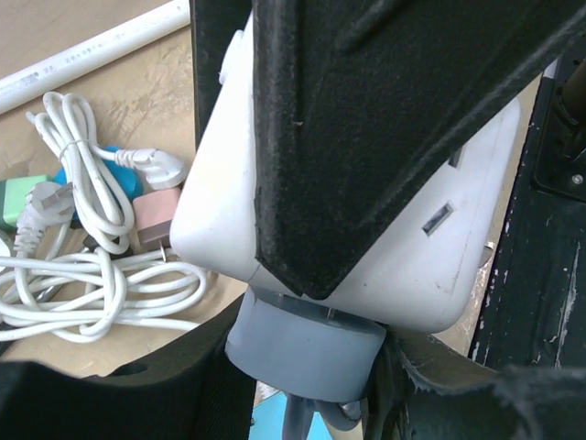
In terms of distance from the camera, does the point at column 530, row 275 exceed the point at column 27, row 36? (Y/N) Answer: N
In terms of distance from the camera, does the point at column 13, row 77 exceed the point at column 447, row 173? (Y/N) Answer: Y
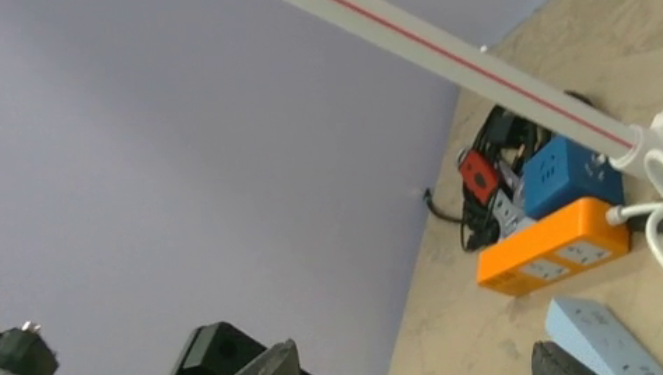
In terms of distance from the camera, does the point at column 477, row 67 exceed the point at column 434, row 161? (Y/N) Answer: N
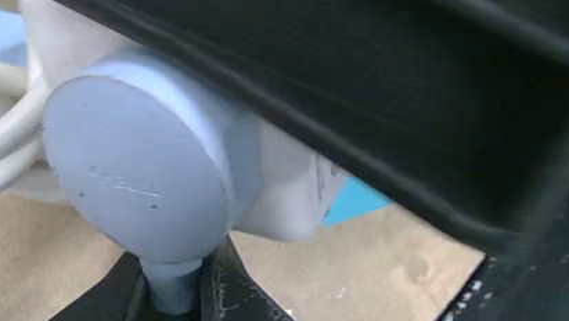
In terms of distance from the camera, does the point at column 234, row 175 exceed the point at column 90, row 263? (Y/N) Answer: N
